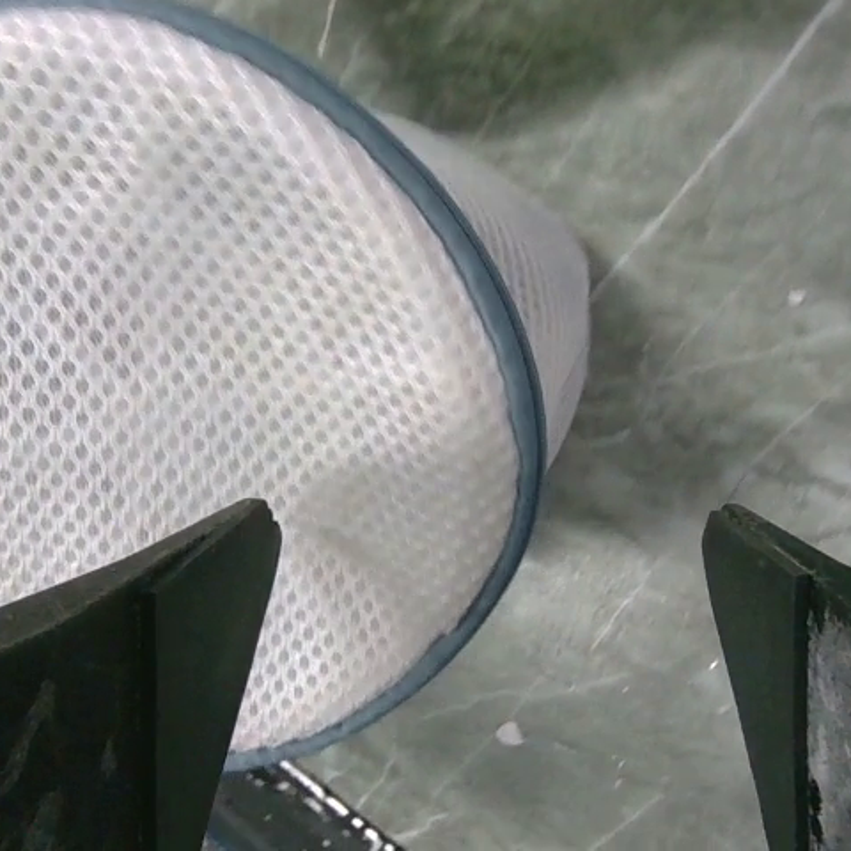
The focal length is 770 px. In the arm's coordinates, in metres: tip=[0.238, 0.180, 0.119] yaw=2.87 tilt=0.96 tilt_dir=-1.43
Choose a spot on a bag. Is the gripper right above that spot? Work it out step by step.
Bag: pixel (109, 355)
Going straight down, the gripper lands at: (489, 518)
Error right in the picture ≈ -0.060 m
Error up in the picture ≈ 0.031 m
Picture right, in the arm's axes = (cos(yaw), sin(yaw)) = (cos(2.87), sin(2.87)) = (-0.963, 0.268)
Picture up, in the arm's axes = (-sin(yaw), cos(yaw)) = (-0.268, -0.963)
Move = error right × picture right + error up × picture up = -0.060 × (-0.963, 0.268) + 0.031 × (-0.268, -0.963) = (0.049, -0.046) m
New position = tip + move = (0.238, 0.180) + (0.049, -0.046) = (0.287, 0.134) m
Distance to move = √(0.049² + (-0.046)²) = 0.067 m
Lined up (within 0.02 m)? 0.067 ≥ 0.02, so no
